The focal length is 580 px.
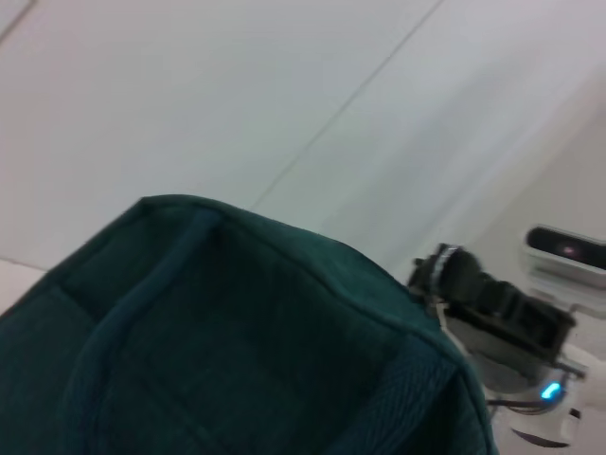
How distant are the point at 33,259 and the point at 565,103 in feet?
3.666

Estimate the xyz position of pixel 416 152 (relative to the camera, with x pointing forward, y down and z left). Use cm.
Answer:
(89.5, -12.0, -18.5)

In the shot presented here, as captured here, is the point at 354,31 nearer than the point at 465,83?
Yes

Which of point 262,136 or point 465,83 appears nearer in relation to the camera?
point 262,136

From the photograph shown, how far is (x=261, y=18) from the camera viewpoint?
0.509m

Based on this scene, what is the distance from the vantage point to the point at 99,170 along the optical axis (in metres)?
0.503

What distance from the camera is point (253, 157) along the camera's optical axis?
0.632m

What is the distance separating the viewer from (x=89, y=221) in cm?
53.5

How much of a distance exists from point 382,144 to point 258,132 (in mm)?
253

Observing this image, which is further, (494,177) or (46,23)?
(494,177)

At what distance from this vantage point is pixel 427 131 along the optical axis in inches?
34.24

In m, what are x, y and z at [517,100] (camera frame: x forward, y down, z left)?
(1.033, -0.231, -0.392)

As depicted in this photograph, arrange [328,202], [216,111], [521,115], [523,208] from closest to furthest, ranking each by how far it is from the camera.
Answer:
1. [216,111]
2. [328,202]
3. [521,115]
4. [523,208]

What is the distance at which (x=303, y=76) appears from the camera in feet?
1.952

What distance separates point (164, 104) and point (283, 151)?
0.615 ft

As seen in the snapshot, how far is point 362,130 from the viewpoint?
0.741 metres

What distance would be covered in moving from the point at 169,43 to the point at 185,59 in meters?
0.022

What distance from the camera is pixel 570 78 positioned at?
44.86 inches

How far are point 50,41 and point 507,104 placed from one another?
821mm

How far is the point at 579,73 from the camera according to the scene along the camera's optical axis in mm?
1152

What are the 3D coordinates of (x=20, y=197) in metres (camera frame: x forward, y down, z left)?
(0.469, -0.026, 0.223)

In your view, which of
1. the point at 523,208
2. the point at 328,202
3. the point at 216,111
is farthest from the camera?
the point at 523,208

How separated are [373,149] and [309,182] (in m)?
0.116
